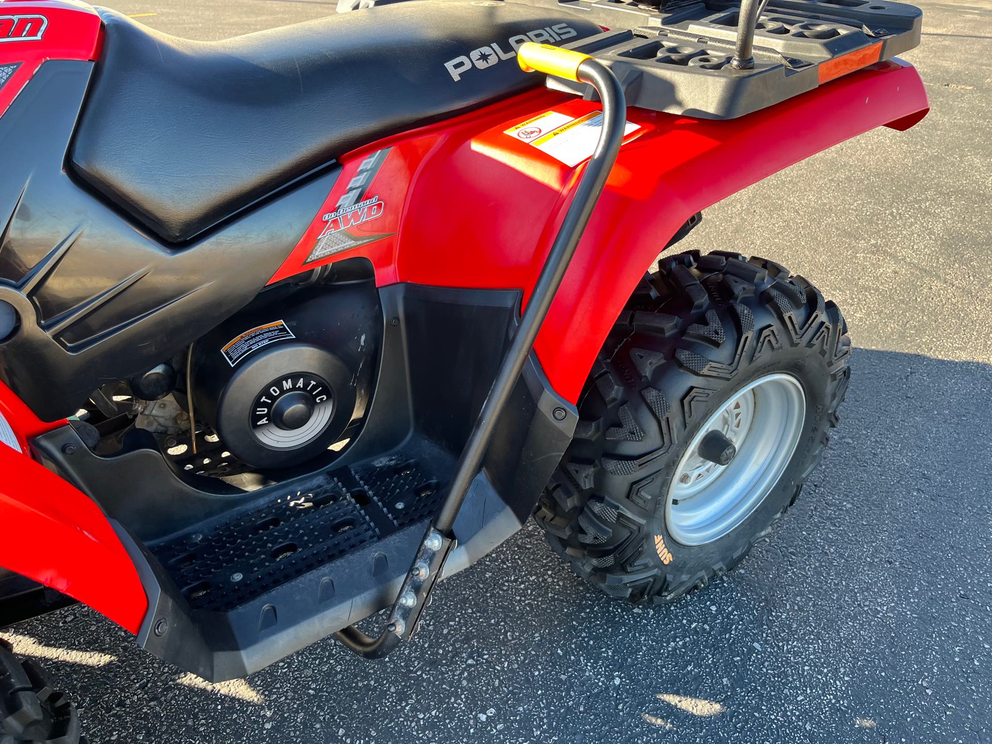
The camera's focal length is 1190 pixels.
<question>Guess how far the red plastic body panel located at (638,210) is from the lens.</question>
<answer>1.60 m</answer>
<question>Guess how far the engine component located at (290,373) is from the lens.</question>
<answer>1.67 m</answer>
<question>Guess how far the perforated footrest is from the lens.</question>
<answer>1.74 m</answer>
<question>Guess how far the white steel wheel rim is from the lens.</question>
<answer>2.07 m</answer>
